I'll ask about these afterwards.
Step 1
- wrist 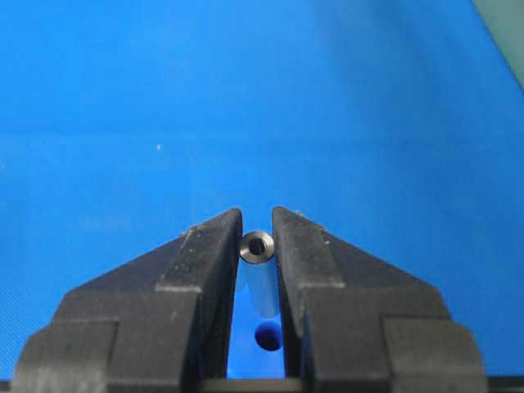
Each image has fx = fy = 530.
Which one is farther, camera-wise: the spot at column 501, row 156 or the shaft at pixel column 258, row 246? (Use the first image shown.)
the spot at column 501, row 156
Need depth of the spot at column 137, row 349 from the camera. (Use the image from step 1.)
7.0 centimetres
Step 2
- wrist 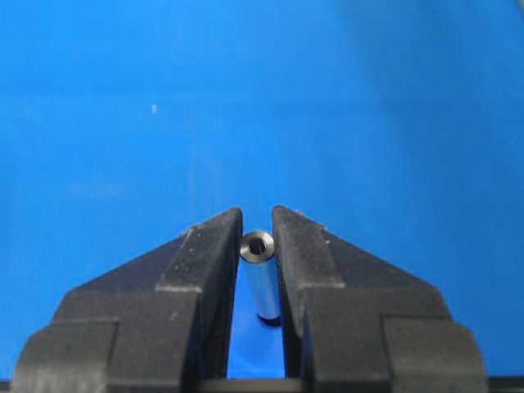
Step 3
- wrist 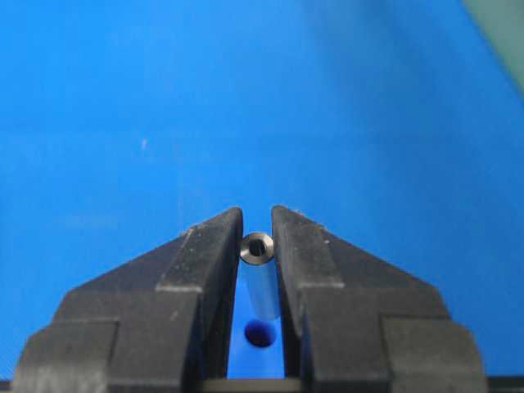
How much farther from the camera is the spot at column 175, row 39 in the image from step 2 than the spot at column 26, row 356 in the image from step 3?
22.9 centimetres
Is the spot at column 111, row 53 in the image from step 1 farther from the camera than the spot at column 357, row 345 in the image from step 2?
yes
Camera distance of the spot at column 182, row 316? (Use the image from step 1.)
7.6 centimetres
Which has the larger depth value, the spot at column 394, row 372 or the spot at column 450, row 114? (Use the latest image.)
the spot at column 450, row 114
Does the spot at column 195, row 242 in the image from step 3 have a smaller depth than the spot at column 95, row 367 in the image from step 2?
no
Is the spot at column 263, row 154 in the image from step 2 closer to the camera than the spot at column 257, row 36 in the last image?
yes
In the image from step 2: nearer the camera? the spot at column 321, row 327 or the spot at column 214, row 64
the spot at column 321, row 327
